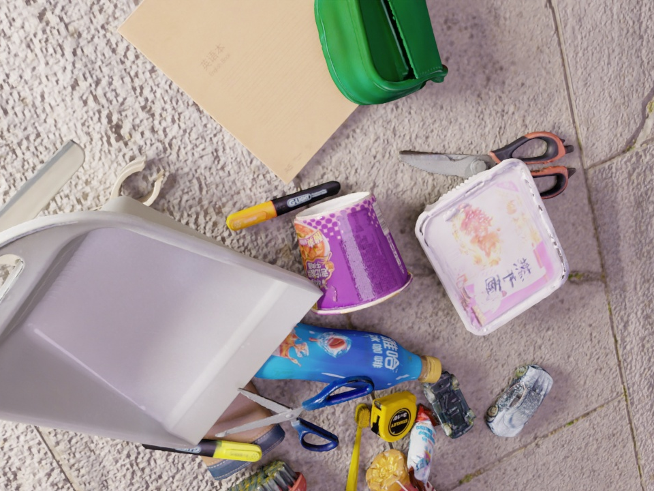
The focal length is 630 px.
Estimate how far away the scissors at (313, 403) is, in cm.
65.8
